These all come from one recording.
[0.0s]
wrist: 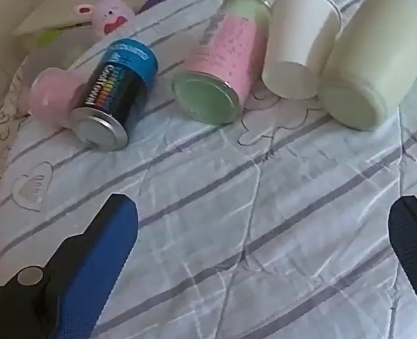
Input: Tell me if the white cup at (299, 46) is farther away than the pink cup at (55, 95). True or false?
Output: False
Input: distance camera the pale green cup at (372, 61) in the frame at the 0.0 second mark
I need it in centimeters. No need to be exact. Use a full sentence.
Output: From the lens, the pale green cup at (372, 61) in the frame at the 0.0 second mark is about 24 centimeters away.
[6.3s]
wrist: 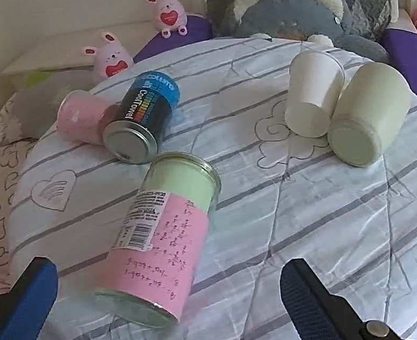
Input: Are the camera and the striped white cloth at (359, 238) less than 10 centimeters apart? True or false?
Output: False
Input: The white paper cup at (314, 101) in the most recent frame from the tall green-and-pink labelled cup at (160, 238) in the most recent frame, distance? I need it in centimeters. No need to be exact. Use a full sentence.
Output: The direct distance between the white paper cup at (314, 101) in the most recent frame and the tall green-and-pink labelled cup at (160, 238) in the most recent frame works out to 21 centimeters.
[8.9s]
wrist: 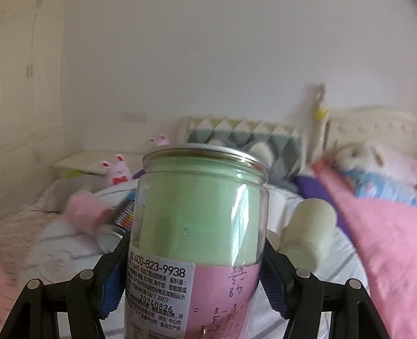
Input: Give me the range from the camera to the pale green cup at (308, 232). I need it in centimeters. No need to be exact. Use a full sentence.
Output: From the look of it, the pale green cup at (308, 232) is 22 centimeters from the camera.
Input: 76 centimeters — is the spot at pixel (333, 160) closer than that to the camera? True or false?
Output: False
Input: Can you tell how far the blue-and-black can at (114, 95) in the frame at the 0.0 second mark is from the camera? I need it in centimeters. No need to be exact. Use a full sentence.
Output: The blue-and-black can at (114, 95) in the frame at the 0.0 second mark has a depth from the camera of 34 centimeters.
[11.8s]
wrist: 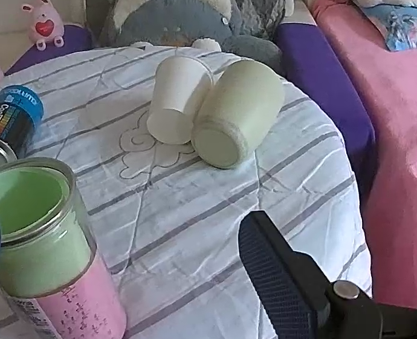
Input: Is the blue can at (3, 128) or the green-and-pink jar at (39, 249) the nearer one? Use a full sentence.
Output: Of the blue can at (3, 128) and the green-and-pink jar at (39, 249), nearest the camera position is the green-and-pink jar.
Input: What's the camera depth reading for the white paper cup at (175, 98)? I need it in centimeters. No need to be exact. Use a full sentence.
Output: Seen from the camera, the white paper cup at (175, 98) lies at a depth of 38 centimeters.
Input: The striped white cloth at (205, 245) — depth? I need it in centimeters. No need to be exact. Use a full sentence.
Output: The camera is separated from the striped white cloth at (205, 245) by 30 centimeters.
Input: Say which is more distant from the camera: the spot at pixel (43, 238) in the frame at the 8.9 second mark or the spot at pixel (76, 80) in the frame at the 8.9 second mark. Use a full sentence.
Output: Comparing how far the spot at pixel (43, 238) in the frame at the 8.9 second mark and the spot at pixel (76, 80) in the frame at the 8.9 second mark are from the camera, the farther is the spot at pixel (76, 80) in the frame at the 8.9 second mark.
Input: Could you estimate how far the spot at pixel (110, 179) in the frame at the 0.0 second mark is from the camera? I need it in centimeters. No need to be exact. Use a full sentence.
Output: The spot at pixel (110, 179) in the frame at the 0.0 second mark is at a depth of 35 centimeters.
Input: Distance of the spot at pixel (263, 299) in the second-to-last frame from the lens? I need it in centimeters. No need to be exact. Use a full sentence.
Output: In camera coordinates, the spot at pixel (263, 299) in the second-to-last frame has a depth of 18 centimeters.
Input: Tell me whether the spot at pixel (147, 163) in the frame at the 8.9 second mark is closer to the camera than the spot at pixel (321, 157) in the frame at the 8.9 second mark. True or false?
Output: True
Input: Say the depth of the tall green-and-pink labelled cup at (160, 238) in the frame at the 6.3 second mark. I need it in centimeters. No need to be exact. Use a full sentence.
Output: The tall green-and-pink labelled cup at (160, 238) in the frame at the 6.3 second mark lies at roughly 22 centimeters from the camera.
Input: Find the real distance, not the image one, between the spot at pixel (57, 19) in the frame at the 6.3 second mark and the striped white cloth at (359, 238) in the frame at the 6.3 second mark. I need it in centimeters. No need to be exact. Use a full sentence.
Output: Measured point to point, the spot at pixel (57, 19) in the frame at the 6.3 second mark and the striped white cloth at (359, 238) in the frame at the 6.3 second mark are 191 centimeters apart.
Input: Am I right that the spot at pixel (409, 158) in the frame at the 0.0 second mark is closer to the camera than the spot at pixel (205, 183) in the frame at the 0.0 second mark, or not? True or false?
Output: True
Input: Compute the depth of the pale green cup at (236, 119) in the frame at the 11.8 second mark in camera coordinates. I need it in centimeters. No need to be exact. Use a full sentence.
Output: Looking through the camera, the pale green cup at (236, 119) in the frame at the 11.8 second mark is about 34 centimeters away.
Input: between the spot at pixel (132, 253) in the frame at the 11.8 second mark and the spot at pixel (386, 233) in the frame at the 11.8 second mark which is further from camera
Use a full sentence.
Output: For the spot at pixel (132, 253) in the frame at the 11.8 second mark versus the spot at pixel (386, 233) in the frame at the 11.8 second mark, the deeper object is the spot at pixel (386, 233) in the frame at the 11.8 second mark.
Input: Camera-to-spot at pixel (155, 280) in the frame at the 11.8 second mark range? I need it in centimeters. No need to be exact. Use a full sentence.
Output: The spot at pixel (155, 280) in the frame at the 11.8 second mark is at a depth of 28 centimeters.
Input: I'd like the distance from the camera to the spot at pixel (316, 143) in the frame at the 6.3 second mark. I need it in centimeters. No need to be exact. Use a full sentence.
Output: The z-distance from the camera to the spot at pixel (316, 143) in the frame at the 6.3 second mark is 35 centimeters.
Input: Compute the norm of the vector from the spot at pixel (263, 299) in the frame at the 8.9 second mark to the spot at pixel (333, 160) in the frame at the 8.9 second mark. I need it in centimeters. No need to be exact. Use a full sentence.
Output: A string stretched from the spot at pixel (263, 299) in the frame at the 8.9 second mark to the spot at pixel (333, 160) in the frame at the 8.9 second mark would measure 119 centimeters.
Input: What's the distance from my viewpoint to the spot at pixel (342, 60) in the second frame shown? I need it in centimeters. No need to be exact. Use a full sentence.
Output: The spot at pixel (342, 60) in the second frame shown lies at roughly 47 centimeters from the camera.
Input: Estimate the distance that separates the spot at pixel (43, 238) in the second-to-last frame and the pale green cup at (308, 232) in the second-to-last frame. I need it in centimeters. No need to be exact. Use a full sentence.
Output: The Euclidean distance from the spot at pixel (43, 238) in the second-to-last frame to the pale green cup at (308, 232) in the second-to-last frame measures 40 centimeters.
